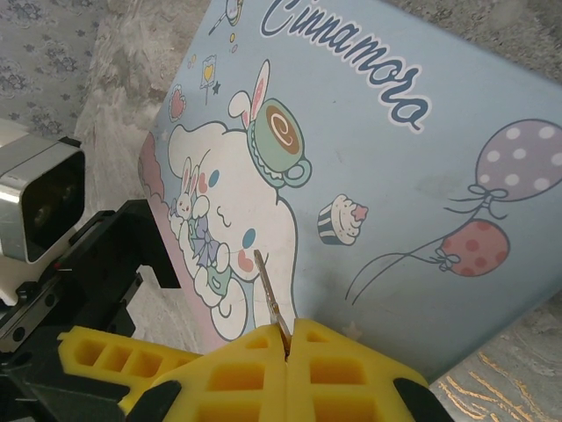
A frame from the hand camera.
the surface at column 529, row 292 depth estimate (inches): 2.5
nearest to cam (the key at column 270, row 294|the surface at column 146, row 54): key at column 270, row 294
the surface at column 251, row 169 distance from viewpoint (inches): 4.9
nearer item, the surface at column 316, row 73 vs the surface at column 538, row 83: surface at column 538, row 83
the surface at column 479, row 323 depth value (inches): 2.7
the surface at column 419, row 278 observed depth (inches): 3.1
